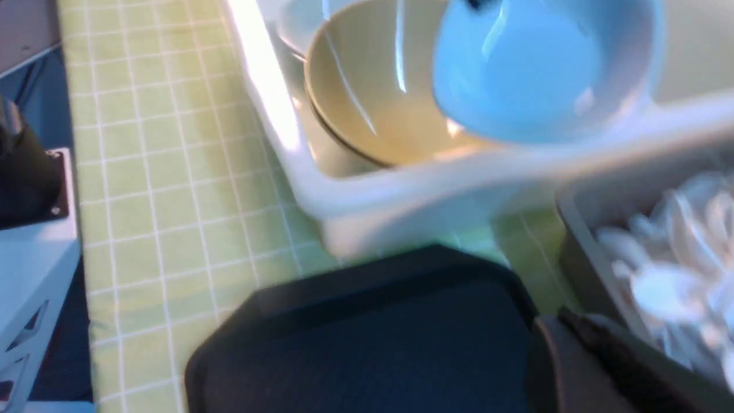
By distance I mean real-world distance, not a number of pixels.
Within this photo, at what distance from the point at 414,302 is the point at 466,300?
0.150ft

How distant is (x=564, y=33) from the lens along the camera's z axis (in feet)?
1.17

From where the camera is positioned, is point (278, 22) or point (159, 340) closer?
point (159, 340)

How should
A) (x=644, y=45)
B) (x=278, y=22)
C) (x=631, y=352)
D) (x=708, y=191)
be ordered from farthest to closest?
1. (x=278, y=22)
2. (x=708, y=191)
3. (x=644, y=45)
4. (x=631, y=352)

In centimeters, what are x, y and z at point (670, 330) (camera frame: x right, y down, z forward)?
(22.0, 9.0, 38.3)

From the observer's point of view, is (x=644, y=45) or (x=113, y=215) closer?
(x=644, y=45)

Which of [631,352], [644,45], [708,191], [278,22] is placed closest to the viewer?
[631,352]

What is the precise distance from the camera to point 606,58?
34.9cm

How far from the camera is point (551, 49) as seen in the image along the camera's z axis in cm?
35.4

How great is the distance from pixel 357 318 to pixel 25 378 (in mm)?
355

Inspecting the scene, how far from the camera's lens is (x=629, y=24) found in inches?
13.31

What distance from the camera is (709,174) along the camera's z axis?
0.46 metres

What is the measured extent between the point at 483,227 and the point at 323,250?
15.2 cm

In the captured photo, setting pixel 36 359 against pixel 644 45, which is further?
pixel 36 359

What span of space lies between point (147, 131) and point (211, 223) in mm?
127

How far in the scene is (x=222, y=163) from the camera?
1.671 ft

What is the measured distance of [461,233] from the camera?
1.605 ft

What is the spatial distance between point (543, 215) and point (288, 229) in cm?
24.4

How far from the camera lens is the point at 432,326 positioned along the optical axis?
0.44m

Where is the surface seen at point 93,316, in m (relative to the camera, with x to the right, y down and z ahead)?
(-0.219, 0.088, 0.421)

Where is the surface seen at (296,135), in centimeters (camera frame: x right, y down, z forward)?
(-4.9, -5.0, 36.9)

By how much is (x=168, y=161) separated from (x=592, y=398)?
48.3 centimetres

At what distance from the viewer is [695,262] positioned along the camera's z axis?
15.73 inches
